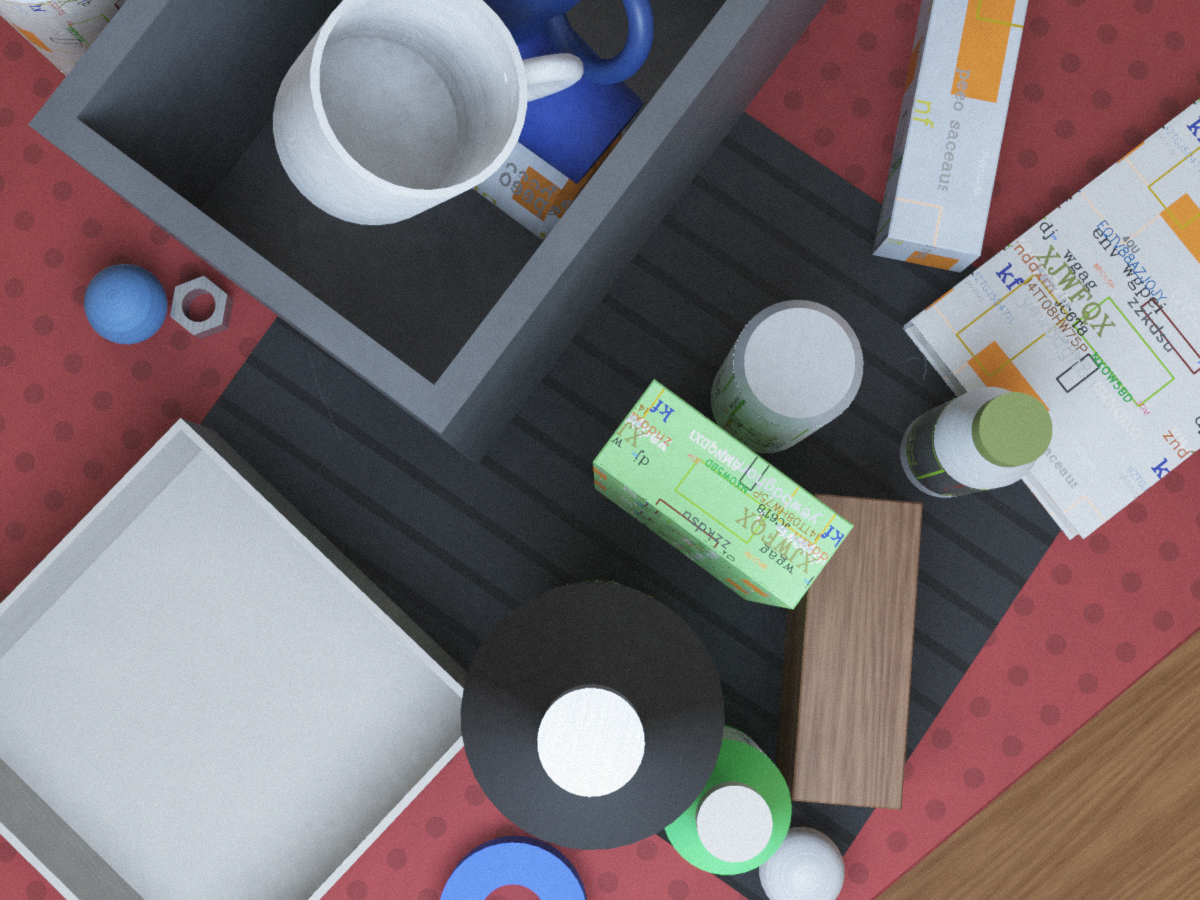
Between the box located at (717,500) and the spot at pixel (542,857), the one lying at greater depth is the spot at pixel (542,857).
Between the spot at pixel (866,353) and the bottle located at (975,442), the one lying at greater depth is the spot at pixel (866,353).
Between the spot at pixel (1059,359) and the mug located at (406,105), the one lying at greater depth is the spot at pixel (1059,359).
The estimated distance from the mug located at (406,105) to the spot at pixel (1059,359) is 33.1 centimetres.
Going straight from the ball located at (803,867) to the bottle located at (975,442) covers 21.3 centimetres.
